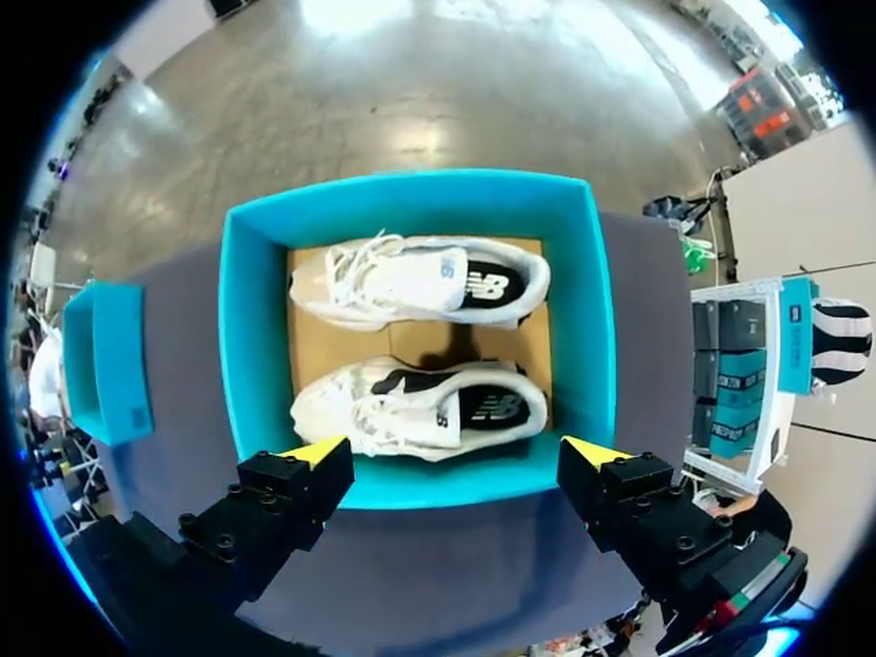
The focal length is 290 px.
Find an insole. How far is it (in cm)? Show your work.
Pixel: (494, 286)
Endpoints: (465, 283), (523, 292)
Size in the image = sqrt((523 - 465)^2 + (292 - 283)^2) = 59 px
Real size: about 5.6 cm
Distance = focal length * real size / size in the image = 290 * 5.6 / 59 = 27.5 cm
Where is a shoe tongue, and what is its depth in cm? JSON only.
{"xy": [415, 279], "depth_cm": 25.3}
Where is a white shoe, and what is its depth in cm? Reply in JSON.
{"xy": [393, 407], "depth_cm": 26.2}
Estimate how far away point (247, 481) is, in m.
0.06
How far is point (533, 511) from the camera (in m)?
0.38
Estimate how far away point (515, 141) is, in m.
1.19
